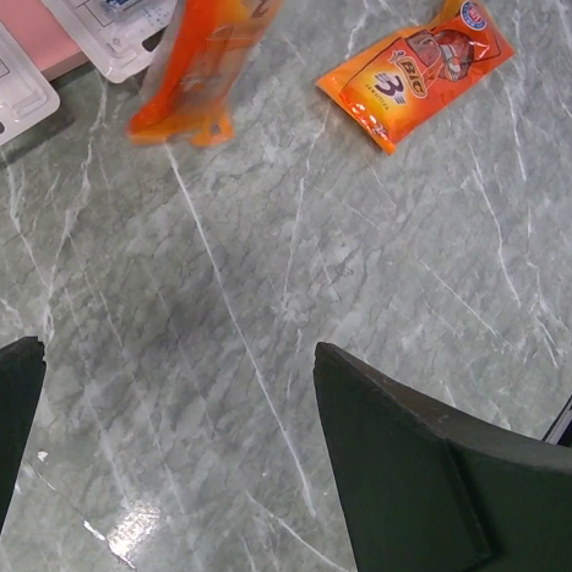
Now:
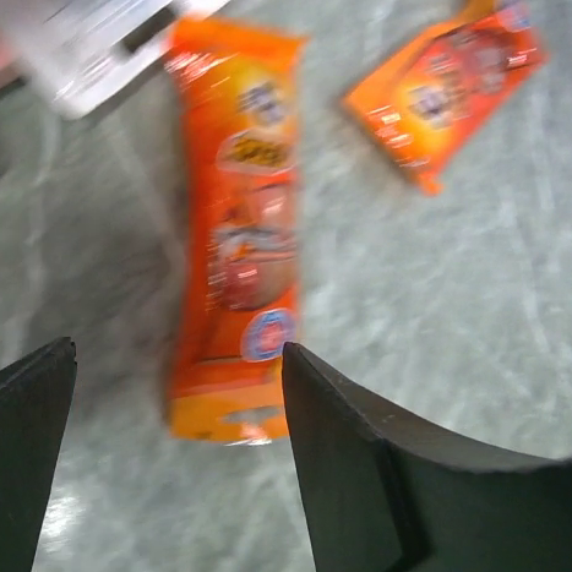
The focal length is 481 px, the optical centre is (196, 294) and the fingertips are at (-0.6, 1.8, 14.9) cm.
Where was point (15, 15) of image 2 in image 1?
[84, 26]
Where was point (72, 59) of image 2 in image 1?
[116, 49]
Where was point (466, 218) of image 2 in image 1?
[433, 179]
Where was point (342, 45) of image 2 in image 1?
[323, 47]
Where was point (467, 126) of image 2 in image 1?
[430, 104]
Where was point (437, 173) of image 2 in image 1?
[400, 139]
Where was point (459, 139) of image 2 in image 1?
[421, 113]
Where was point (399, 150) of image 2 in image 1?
[364, 119]
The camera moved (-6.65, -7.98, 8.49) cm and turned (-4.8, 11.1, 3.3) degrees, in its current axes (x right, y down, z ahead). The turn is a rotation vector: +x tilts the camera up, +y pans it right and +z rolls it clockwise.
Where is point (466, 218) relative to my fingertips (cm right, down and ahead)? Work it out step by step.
Same point in image 1: (433, 179)
Lens distortion: small
With the camera's turn undone = (433, 179) rotated by (4.8, -11.1, -3.3) degrees = (323, 135)
Disparity in x = 323 − 466 = -143 px
Pixels from centre = 323 − 196 = 127 px
Depth = (focal length × move right − pixels from centre × move ahead) / disparity = (481 × (-6.65) − 127 × 8.49) / (-143) = (-3198.65 − 1078.23) / (-143) = -4276.88 / (-143) = 29.9 cm
Right of the camera = (x − centre x) × depth / focal length = (466 − 196) × 29.9 / 481 = 16.8 cm
Down from the camera = (y − centre y) × depth / focal length = (218 − 294) × 29.9 / 481 = -4.7 cm
Offset = (right, down, depth) − fingertips = (16.8, -4.7, 29.9) − (-0.6, 1.8, 14.9) = (17.4, -6.5, 15.0) cm
Between the fingers? no
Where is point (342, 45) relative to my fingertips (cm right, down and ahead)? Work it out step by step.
Same point in image 1: (323, 47)
Lens distortion: small
With the camera's turn undone = (323, 47) rotated by (4.8, -11.1, -3.3) degrees = (215, -3)
Disparity in x = 215 − 342 = -127 px
Pixels from centre = 215 − 196 = 19 px
Depth = (focal length × move right − pixels from centre × move ahead) / disparity = (481 × (-6.65) − 19 × 8.49) / (-127) = (-3198.65 − 161.31) / (-127) = -3359.96 / (-127) = 26.5 cm
Right of the camera ≈ 8.1 cm
Down from the camera ≈ -13.9 cm
Offset = (right, down, depth) − fingertips = (8.1, -13.9, 26.5) − (-0.6, 1.8, 14.9) = (8.7, -15.7, 11.6) cm
Between the fingers? no
